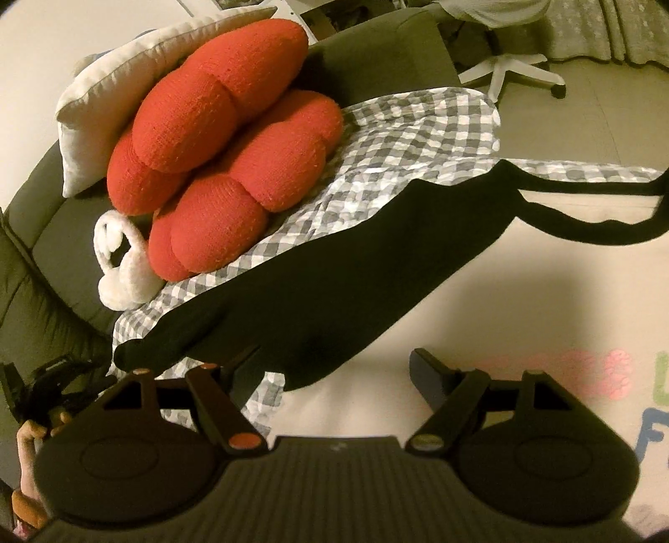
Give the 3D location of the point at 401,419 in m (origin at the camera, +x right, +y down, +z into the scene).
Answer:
(0.033, 0.071, 0.143)

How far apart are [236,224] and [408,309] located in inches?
8.55

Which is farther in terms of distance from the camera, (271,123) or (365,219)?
(271,123)

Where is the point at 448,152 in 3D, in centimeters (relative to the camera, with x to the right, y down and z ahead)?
(13.5, -15.1, 33.5)

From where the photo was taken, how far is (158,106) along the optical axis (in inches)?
9.63

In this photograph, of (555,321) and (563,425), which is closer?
(563,425)

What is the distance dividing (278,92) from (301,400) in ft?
1.09

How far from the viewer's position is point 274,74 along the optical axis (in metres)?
0.29

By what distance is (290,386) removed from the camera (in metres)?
0.19

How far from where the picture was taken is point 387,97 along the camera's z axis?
385 mm

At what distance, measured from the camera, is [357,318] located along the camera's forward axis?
19.5 centimetres

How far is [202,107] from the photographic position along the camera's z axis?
0.26 metres

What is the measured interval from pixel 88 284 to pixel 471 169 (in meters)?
0.65

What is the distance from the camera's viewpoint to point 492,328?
14.6 cm

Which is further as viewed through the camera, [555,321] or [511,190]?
[511,190]

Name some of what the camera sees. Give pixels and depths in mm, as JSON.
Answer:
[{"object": "T-shirt", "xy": [481, 301], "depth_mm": 158}, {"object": "checked cloth", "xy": [418, 138], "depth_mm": 348}]

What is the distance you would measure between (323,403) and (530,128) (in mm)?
1028

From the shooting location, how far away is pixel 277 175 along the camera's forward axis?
0.32 m
